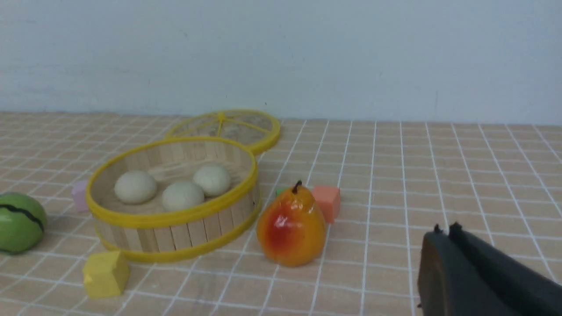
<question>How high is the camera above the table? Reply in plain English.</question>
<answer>The camera is 12.7 inches above the table.</answer>
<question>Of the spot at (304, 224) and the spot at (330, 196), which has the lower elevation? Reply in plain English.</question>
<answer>Of the spot at (304, 224) and the spot at (330, 196), the spot at (330, 196) is lower.</answer>
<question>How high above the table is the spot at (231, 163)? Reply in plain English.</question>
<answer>The spot at (231, 163) is 1.1 inches above the table.</answer>
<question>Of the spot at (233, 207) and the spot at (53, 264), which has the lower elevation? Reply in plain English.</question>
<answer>Of the spot at (233, 207) and the spot at (53, 264), the spot at (53, 264) is lower.</answer>
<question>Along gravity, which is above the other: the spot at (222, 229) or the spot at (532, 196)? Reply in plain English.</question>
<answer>The one that's higher is the spot at (222, 229).</answer>
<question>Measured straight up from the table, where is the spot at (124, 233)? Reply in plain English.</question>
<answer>Relative to the table, the height of the spot at (124, 233) is 1.7 inches.</answer>
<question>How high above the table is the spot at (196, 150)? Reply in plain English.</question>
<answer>Relative to the table, the height of the spot at (196, 150) is 1.8 inches.</answer>
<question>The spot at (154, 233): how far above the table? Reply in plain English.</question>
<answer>Measured up from the table, the spot at (154, 233) is at 1.7 inches.</answer>
